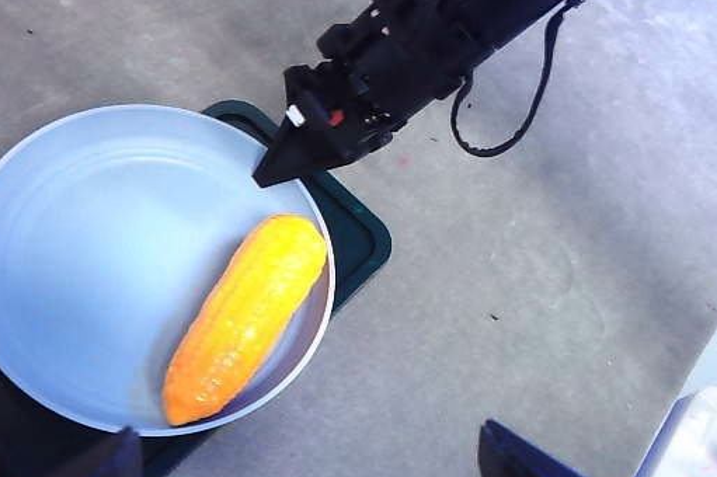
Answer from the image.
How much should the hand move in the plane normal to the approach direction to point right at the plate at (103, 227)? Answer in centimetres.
Left by 12.7 cm, then down by 2.9 cm
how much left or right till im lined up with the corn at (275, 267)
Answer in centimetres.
Left by 2.1 cm
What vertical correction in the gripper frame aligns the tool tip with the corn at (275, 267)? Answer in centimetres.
Down by 4.0 cm
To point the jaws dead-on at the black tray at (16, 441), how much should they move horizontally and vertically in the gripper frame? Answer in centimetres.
Left by 15.1 cm, then down by 11.5 cm
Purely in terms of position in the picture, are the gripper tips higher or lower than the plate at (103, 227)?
Lower
